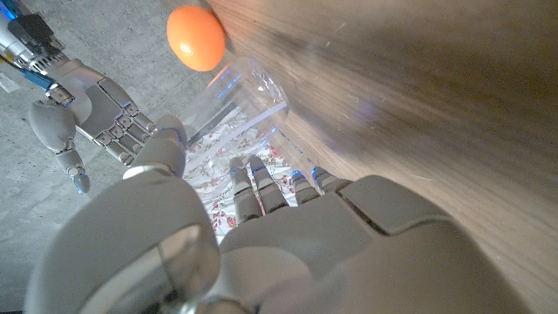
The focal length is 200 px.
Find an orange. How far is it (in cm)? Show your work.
Pixel: (196, 37)
Endpoints: (167, 38), (224, 38)
Size in pixels = 224 - 167 = 57 px
Physical size: about 7.2 cm
Distance from the camera = focal length * physical size / size in pixels = 200 * 7.2 / 57 = 25.3 cm
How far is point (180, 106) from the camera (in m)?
0.903
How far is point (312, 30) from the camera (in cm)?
12.0
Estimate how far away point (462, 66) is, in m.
0.068
